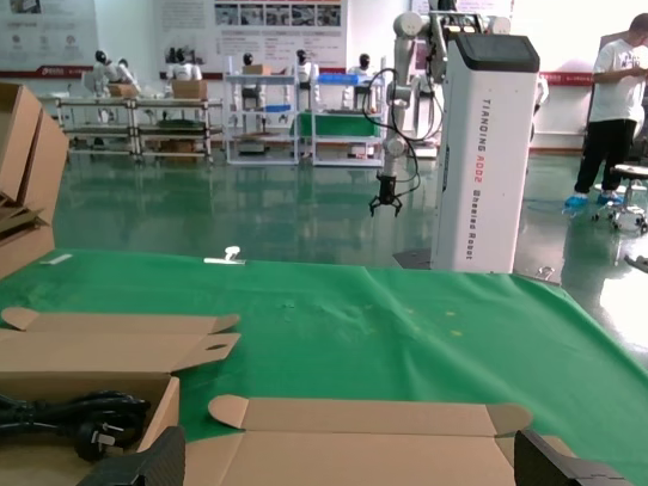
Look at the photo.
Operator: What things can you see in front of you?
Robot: I can see cardboard boxes, a black cable with a plug, a green-covered table, a white wheeled robot, shelves and a person.
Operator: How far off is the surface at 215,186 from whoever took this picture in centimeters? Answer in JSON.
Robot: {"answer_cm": 474}
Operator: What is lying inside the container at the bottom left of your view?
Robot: It is a bundled black cable with a plug.
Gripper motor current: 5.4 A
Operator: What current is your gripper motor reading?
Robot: My gripper motor current reads 5.4 A.
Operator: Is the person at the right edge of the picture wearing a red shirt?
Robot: No, it's white.
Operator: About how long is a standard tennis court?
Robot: A standard tennis court is about 23.8 metres long.
